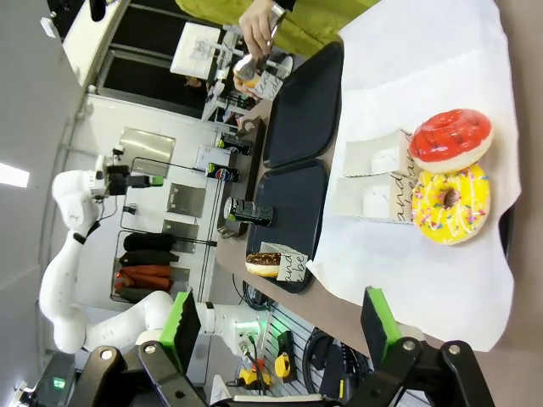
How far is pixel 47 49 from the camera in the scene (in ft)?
6.383

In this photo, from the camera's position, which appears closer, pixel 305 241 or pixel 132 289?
pixel 305 241

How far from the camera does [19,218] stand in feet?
7.674

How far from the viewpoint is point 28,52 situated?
1.674 metres

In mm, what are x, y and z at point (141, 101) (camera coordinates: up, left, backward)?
(1505, 1689, -3752)

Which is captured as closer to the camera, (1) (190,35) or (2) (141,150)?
(1) (190,35)

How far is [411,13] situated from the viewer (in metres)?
0.345

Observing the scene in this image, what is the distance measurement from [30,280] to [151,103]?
274.0 cm

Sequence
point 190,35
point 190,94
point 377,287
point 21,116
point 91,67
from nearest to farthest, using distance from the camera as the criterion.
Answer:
1. point 377,287
2. point 21,116
3. point 190,35
4. point 91,67
5. point 190,94

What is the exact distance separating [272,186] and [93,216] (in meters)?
0.509

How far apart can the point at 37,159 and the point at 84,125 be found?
1.161 metres

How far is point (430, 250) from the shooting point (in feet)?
0.997

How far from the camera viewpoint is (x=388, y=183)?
361mm

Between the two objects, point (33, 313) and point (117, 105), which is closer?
point (33, 313)

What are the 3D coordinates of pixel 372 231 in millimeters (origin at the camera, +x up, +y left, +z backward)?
(-24, -140, -396)

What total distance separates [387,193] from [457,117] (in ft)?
0.453

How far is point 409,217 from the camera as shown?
0.328 m

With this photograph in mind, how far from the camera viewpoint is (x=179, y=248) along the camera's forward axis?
4092mm

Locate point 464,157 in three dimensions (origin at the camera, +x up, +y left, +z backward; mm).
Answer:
(51, -179, -238)

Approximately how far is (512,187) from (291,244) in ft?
1.436

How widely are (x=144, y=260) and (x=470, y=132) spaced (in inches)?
163.42

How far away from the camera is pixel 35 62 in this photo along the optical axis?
1839mm

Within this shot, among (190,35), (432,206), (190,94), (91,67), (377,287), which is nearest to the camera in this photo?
(432,206)
